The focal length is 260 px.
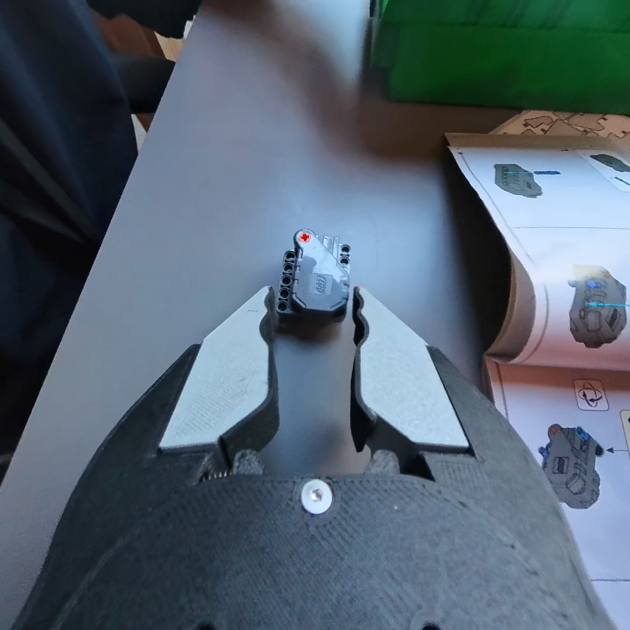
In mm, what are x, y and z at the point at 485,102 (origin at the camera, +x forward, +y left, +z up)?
(211, -136, 170)

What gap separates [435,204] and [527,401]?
0.444ft

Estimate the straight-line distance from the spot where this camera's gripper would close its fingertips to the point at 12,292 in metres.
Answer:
0.195

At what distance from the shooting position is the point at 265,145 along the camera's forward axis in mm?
203

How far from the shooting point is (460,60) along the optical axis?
18.6cm

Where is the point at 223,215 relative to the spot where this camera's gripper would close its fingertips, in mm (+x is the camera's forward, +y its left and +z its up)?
(31, 63, 55)

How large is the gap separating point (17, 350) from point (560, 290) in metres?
0.321

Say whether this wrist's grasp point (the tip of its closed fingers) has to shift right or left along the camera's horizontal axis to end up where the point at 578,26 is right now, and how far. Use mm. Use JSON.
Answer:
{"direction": "right", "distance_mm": 166}

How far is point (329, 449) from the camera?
13.9 cm

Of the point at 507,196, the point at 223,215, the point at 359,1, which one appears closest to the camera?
the point at 507,196

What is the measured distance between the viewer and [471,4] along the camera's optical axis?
15.8 cm

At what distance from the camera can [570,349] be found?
0.399ft

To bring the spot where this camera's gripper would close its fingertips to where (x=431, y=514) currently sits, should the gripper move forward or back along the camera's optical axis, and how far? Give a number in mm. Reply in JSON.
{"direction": "back", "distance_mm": 105}

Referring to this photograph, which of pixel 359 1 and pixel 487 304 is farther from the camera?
pixel 359 1

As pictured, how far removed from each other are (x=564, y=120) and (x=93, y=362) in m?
0.378

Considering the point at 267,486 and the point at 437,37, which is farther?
the point at 437,37

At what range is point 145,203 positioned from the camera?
0.186m

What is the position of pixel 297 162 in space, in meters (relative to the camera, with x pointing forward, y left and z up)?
(0.198, 0.013, 0.114)

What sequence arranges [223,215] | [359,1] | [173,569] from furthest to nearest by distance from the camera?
1. [359,1]
2. [223,215]
3. [173,569]

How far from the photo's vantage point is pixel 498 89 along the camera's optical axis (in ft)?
0.661

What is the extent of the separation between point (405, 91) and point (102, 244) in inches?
9.85

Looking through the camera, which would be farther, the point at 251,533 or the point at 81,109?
the point at 81,109

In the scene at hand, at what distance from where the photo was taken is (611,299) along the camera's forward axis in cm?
11.9

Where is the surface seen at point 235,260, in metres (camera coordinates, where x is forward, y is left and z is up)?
(0.173, 0.052, 0.036)

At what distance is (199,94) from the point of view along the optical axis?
22.0cm

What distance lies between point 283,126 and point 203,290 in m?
0.148

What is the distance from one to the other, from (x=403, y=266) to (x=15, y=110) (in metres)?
0.257
